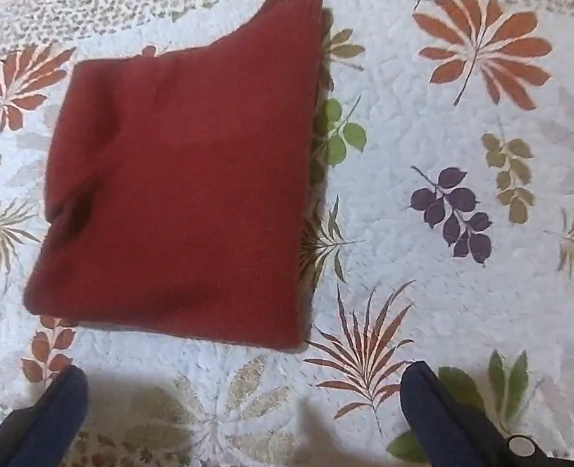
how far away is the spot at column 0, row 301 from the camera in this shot Approximately 12.3 in.
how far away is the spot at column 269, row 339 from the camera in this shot Approximately 11.0 in.
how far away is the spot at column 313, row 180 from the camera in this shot Approximately 13.4 in.
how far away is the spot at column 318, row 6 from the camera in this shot Approximately 13.5 in.
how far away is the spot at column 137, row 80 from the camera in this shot Approximately 14.0 in.
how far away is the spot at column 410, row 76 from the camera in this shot Approximately 13.7 in.
